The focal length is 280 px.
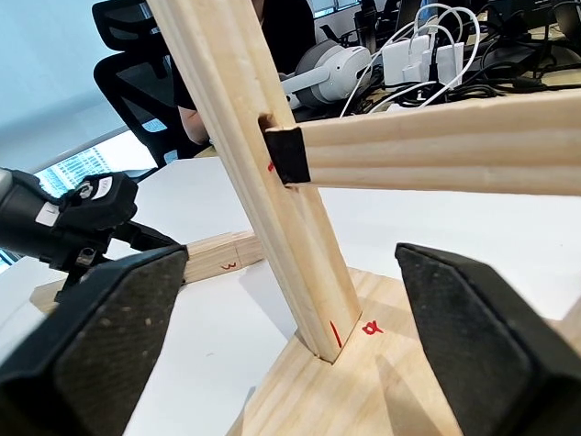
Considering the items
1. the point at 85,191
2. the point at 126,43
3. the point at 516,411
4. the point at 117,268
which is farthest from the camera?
the point at 126,43

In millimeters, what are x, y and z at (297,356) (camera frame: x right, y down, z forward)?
(4, 75, 147)

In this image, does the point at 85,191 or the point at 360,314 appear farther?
the point at 85,191

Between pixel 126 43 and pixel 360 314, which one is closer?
pixel 360 314

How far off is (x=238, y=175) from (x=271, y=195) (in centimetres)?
1.6

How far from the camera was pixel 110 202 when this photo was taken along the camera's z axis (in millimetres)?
198

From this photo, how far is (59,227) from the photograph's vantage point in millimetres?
208

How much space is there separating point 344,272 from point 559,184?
9.5 cm

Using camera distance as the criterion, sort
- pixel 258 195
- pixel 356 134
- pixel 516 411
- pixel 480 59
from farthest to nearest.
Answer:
pixel 480 59, pixel 258 195, pixel 356 134, pixel 516 411

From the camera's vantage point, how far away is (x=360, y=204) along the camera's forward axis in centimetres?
29.8

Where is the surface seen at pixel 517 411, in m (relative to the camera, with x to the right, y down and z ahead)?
(0.040, 0.034, 0.047)

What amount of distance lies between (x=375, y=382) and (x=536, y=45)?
72.0cm

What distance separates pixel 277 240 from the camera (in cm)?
12.1

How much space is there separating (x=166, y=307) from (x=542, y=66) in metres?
0.69

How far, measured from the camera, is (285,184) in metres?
0.12

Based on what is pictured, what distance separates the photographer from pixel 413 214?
0.26m

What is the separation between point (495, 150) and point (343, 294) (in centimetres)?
9.5

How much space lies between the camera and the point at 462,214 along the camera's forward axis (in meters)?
0.24

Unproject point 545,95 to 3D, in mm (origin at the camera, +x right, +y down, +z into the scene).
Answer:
(58, -28, 65)

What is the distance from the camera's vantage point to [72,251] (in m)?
0.22

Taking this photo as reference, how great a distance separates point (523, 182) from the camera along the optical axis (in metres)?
0.07

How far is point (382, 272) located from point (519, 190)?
0.489 ft

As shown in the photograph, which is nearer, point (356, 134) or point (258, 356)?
point (356, 134)
